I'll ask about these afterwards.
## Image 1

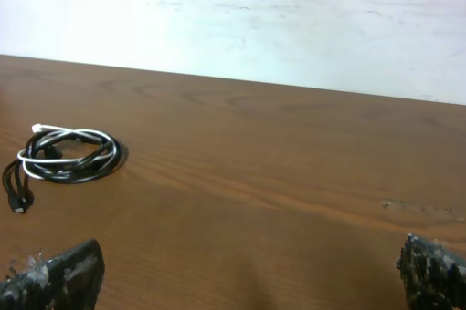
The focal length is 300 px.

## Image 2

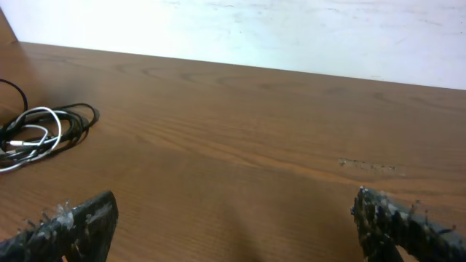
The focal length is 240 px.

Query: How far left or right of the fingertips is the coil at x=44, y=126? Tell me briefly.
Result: Maybe 319 mm left.
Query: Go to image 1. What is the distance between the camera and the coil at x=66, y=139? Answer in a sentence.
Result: The depth is 401 mm.
